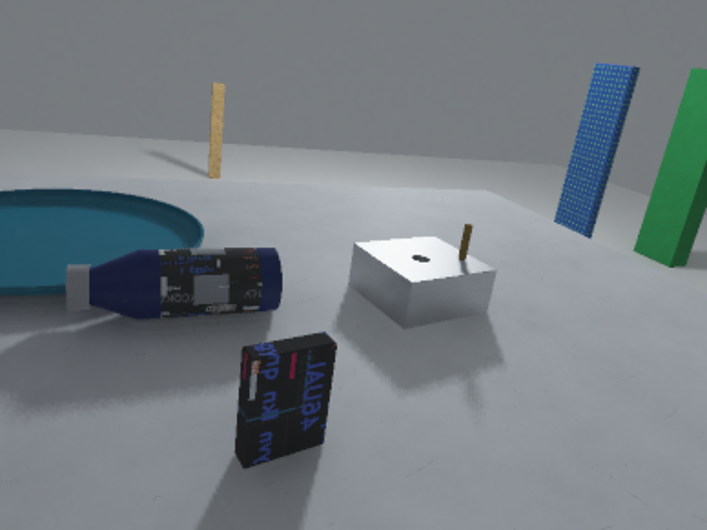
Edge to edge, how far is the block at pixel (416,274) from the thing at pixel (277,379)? 14.1 cm.
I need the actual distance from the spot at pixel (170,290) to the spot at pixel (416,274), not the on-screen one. 18.1 cm.
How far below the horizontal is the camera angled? 22 deg.
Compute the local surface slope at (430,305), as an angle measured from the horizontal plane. 90 deg.
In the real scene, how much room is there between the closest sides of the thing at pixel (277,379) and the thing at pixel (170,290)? 12.1 cm.
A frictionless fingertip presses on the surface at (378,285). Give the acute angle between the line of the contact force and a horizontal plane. 0 deg.
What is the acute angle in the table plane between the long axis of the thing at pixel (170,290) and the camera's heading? 65 deg.
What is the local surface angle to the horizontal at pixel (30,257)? 0 deg.
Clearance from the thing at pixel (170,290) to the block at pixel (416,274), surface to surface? 7.9 cm.
